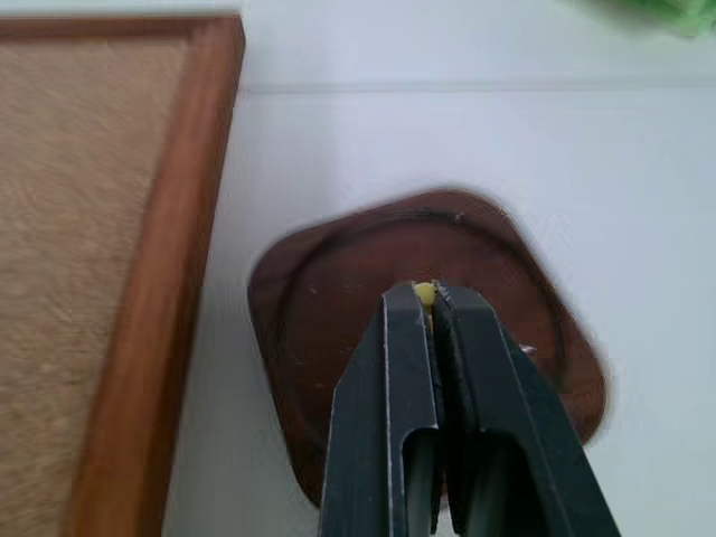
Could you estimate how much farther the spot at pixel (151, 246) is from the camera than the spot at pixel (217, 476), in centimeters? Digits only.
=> 2.1
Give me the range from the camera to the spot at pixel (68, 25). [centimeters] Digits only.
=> 18.8
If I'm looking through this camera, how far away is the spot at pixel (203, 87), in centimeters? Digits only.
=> 17.1
